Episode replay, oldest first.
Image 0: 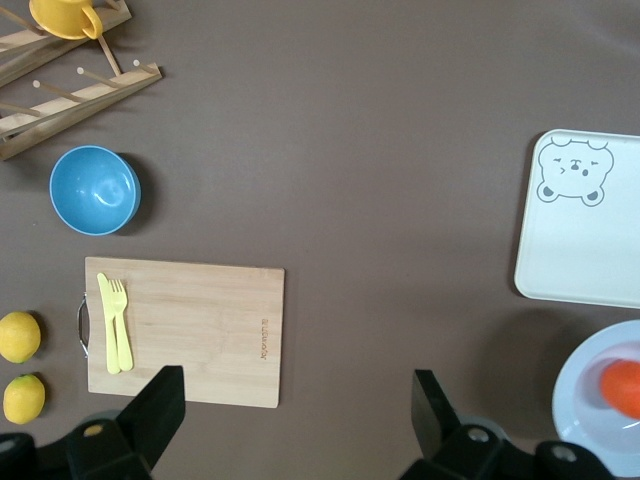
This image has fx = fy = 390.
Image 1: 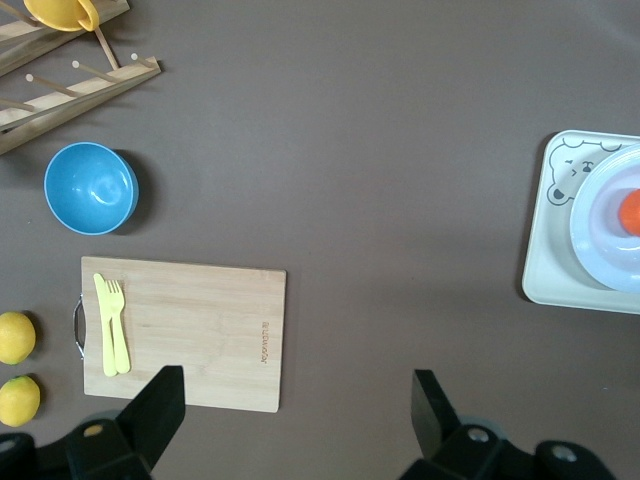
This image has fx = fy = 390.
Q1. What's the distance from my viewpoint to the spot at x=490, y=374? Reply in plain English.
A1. That's 24.8 in.

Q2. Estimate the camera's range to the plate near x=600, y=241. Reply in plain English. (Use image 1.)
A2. About 23.3 in from the camera.

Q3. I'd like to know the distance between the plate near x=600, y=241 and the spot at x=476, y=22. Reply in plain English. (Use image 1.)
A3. It's about 15.0 in.

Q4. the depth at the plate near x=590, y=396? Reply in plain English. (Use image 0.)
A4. Depth: 25.0 in.

